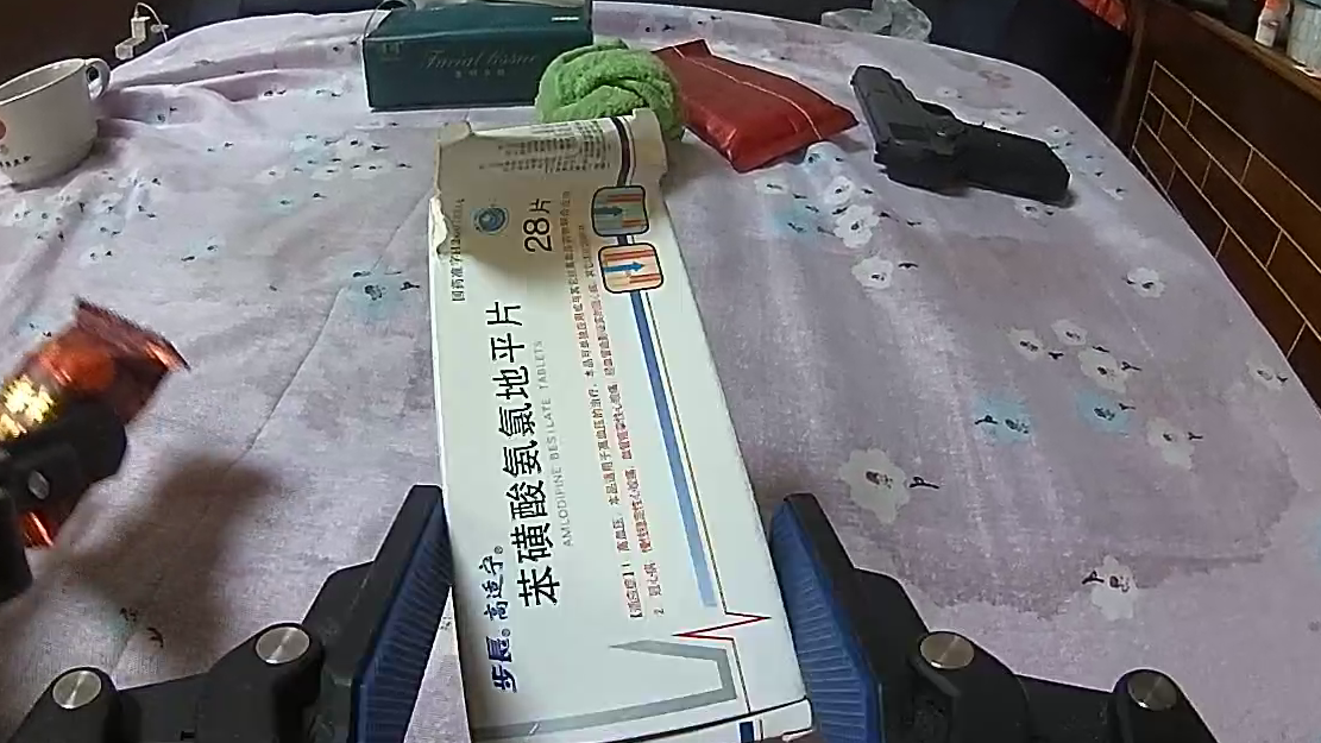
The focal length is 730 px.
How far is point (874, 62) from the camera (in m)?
0.517
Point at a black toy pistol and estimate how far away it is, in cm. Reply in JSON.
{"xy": [961, 149], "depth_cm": 36.1}
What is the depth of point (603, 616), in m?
0.104
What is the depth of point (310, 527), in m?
0.187
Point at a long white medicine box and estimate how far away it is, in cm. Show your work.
Position in the image: (591, 445)
Edge pixels: (440, 464), (730, 419)
Size in pixels = √((730 - 440)² + (464 - 419)²) = 293 px
True size ≈ 5.0 cm
Distance = focal length × true size / size in pixels = 730 × 5.0 / 293 = 12.5 cm
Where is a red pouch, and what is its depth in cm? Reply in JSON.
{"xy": [754, 101], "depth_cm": 40.5}
